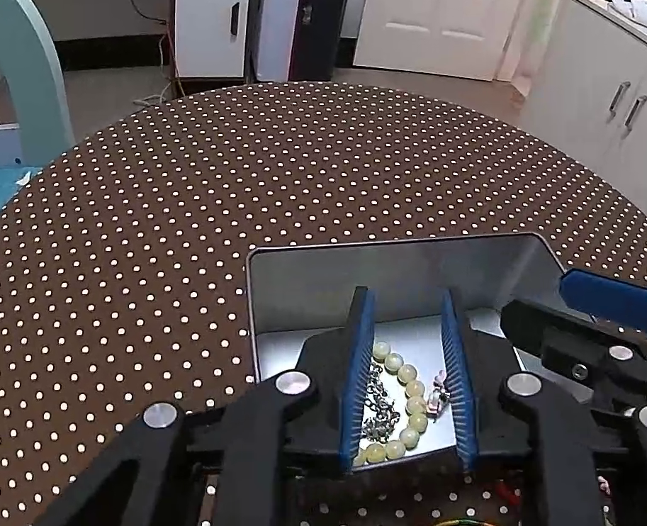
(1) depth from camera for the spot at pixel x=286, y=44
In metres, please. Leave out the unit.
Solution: 1.54
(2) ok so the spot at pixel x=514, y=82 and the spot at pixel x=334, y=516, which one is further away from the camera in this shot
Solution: spot at pixel x=514, y=82
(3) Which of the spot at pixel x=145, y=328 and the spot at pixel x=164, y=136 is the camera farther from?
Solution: spot at pixel x=164, y=136
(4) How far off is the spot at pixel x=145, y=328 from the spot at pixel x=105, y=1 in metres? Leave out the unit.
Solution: 2.13
